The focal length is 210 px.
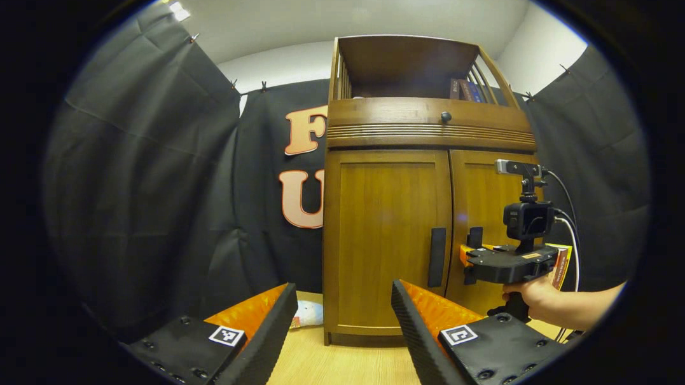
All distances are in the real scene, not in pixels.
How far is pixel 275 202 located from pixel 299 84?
34.47 inches

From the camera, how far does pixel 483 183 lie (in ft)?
1.34

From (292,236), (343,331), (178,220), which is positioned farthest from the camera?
(292,236)

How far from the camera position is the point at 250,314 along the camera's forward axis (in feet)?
0.29

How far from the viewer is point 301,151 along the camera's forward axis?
3.324 ft

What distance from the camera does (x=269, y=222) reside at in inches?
41.38

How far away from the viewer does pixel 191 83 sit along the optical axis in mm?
650

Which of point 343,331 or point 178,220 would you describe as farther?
point 178,220

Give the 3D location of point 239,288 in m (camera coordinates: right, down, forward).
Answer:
(-0.544, 0.580, 0.864)

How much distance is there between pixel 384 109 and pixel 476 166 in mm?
284

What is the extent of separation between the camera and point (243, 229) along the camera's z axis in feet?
3.27

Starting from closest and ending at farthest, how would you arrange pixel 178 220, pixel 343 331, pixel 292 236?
pixel 343 331, pixel 178 220, pixel 292 236

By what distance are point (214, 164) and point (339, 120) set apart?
786 millimetres

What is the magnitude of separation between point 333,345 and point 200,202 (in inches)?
34.20

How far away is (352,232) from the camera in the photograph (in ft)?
1.47

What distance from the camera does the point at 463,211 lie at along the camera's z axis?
1.334ft

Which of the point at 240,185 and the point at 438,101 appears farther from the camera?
the point at 240,185

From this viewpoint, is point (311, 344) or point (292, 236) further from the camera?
point (292, 236)

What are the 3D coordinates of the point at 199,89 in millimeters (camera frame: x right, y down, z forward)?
(-742, -612, 728)

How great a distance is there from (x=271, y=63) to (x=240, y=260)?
220.9 cm

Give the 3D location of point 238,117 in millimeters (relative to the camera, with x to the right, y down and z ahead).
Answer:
(-683, -557, 1125)

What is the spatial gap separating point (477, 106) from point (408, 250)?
477mm

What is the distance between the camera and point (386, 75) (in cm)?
81.8
